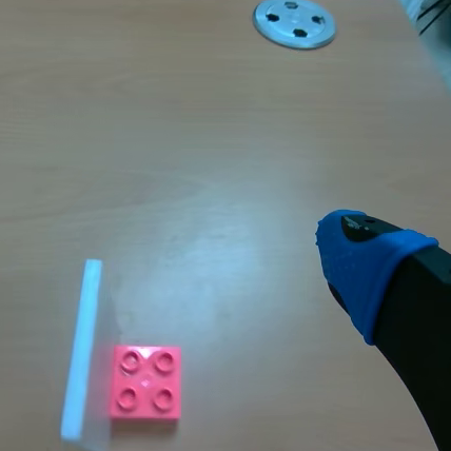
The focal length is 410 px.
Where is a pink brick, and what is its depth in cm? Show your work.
Position in the image: (146, 381)
Edges: (144, 421), (147, 346)
Apparent size = √((147 − 144)² + (421 − 346)²) = 75 px
Actual size ≈ 3.4 cm
Depth = focal length × actual size ÷ apparent size = 410 × 3.4 ÷ 75 = 18.6 cm
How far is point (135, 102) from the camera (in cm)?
30.7
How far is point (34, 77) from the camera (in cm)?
31.2
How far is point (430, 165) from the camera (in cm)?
30.1
